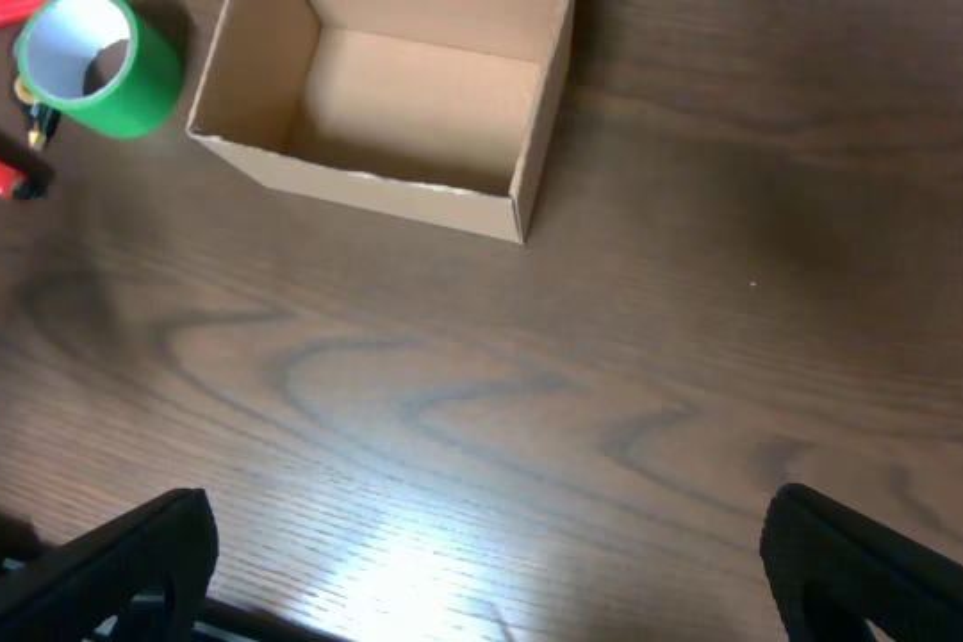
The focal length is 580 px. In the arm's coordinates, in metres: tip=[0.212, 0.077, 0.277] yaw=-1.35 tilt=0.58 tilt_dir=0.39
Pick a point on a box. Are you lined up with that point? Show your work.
Box: at (377, 100)
Going straight down, the gripper lands at: (533, 432)
Gap right in the image ≈ -0.113 m
Gap up in the image ≈ 0.236 m
Image right, in the arm's axes = (cos(yaw), sin(yaw)) = (cos(-1.35), sin(-1.35)) = (0.219, -0.976)
Image up, in the arm's axes = (-sin(yaw), cos(yaw)) = (0.976, 0.219)
Move = gap right * image right + gap up * image up = -0.113 * (0.219, -0.976) + 0.236 * (0.976, 0.219) = (0.206, 0.162) m
Goal = tip + move = (0.212, 0.077) + (0.206, 0.162) = (0.418, 0.239) m
Length of the move = sqrt(0.206^2 + 0.162^2) = 0.262 m
Lined up (within 0.02 m)? 0.262 >= 0.02, so no
